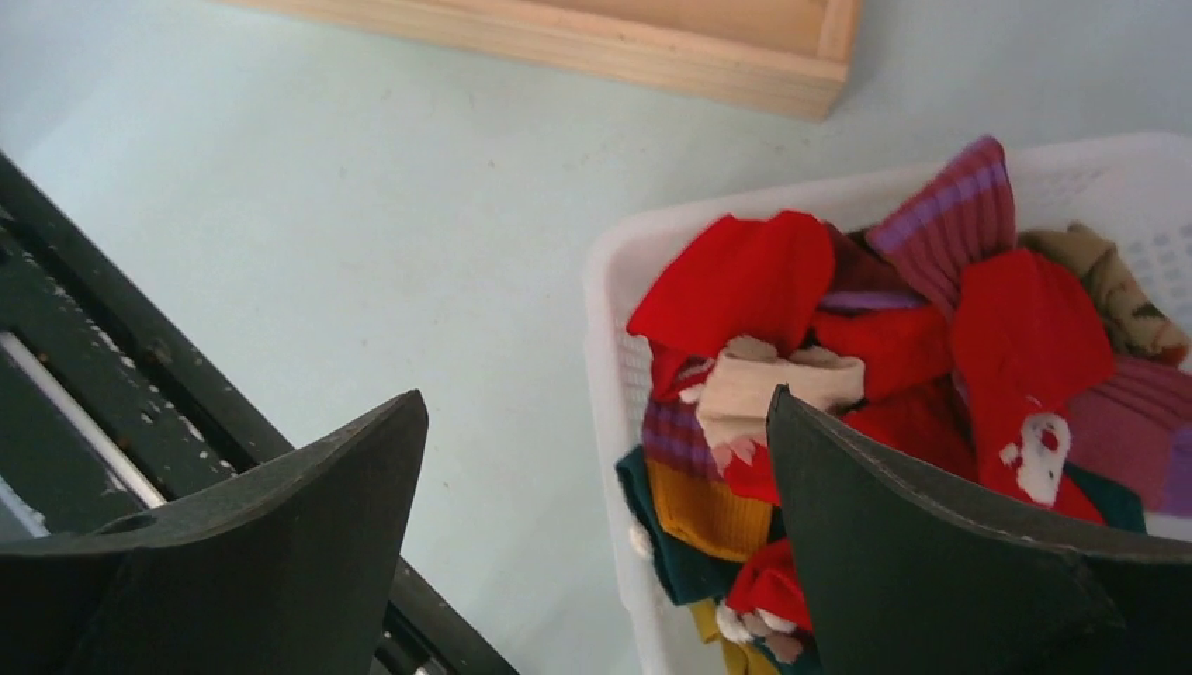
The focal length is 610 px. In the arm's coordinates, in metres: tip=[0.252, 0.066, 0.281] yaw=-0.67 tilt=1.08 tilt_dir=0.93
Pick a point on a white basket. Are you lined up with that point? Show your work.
White basket: pixel (1111, 183)
Spot straight below the gripper: (614, 429)
Gap right in the picture ≈ 0.281 m
Gap up in the picture ≈ 0.135 m
Picture right, in the arm's axes = (cos(yaw), sin(yaw)) = (cos(-0.67), sin(-0.67)) = (0.784, -0.621)
Picture up, in the arm's axes = (-sin(yaw), cos(yaw)) = (0.621, 0.784)
Move = gap right * picture right + gap up * picture up = 0.281 * (0.784, -0.621) + 0.135 * (0.621, 0.784) = (0.304, -0.069) m
New position = tip + move = (0.252, 0.066) + (0.304, -0.069) = (0.556, -0.003) m
Length of the move = sqrt(0.304^2 + (-0.069)^2) = 0.312 m
Lined up (within 0.02 m)? 0.312 >= 0.02, so no
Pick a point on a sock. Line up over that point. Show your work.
Sock: pixel (742, 284)
Spot straight below the gripper: (614, 429)
Gap right in the picture ≈ 0.063 m
Gap up in the picture ≈ 0.068 m
Picture right, in the arm's axes = (cos(yaw), sin(yaw)) = (cos(-0.67), sin(-0.67)) = (0.784, -0.621)
Picture up, in the arm's axes = (-sin(yaw), cos(yaw)) = (0.621, 0.784)
Move = gap right * picture right + gap up * picture up = 0.063 * (0.784, -0.621) + 0.068 * (0.621, 0.784) = (0.092, 0.014) m
New position = tip + move = (0.252, 0.066) + (0.092, 0.014) = (0.344, 0.080) m
Length of the move = sqrt(0.092^2 + 0.014^2) = 0.093 m
Lined up before the move (within 0.02 m)? 0.093 >= 0.02, so no
